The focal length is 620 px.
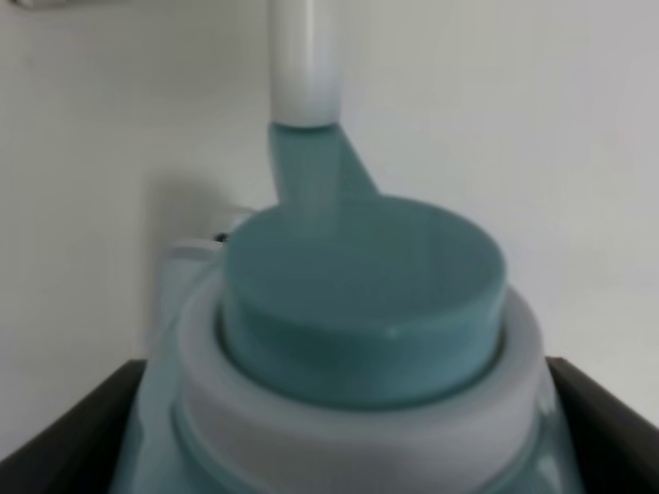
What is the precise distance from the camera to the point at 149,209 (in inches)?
13.93

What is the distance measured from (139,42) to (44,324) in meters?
0.17

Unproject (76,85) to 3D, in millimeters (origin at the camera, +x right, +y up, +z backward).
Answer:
(-141, 93, -352)

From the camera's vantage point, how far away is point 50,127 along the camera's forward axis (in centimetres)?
35.7

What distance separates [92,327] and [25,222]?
0.237 ft

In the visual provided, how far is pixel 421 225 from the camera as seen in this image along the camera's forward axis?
32.4cm

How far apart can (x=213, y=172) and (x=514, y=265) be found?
0.564 ft

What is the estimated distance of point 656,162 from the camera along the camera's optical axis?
0.32m

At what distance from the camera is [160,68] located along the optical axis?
346mm

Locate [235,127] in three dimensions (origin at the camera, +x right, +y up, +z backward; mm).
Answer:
(-51, 69, -345)

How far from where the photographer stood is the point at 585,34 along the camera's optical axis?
0.32 m

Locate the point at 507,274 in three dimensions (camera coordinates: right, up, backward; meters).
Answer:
(0.095, -0.012, -0.328)

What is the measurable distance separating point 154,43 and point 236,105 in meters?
0.06

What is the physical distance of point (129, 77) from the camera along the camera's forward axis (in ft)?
1.14

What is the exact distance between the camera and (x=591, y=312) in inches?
13.03

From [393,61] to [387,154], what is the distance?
0.05 metres

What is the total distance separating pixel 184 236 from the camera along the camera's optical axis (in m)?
0.35

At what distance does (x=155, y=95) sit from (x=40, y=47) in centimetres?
7.1
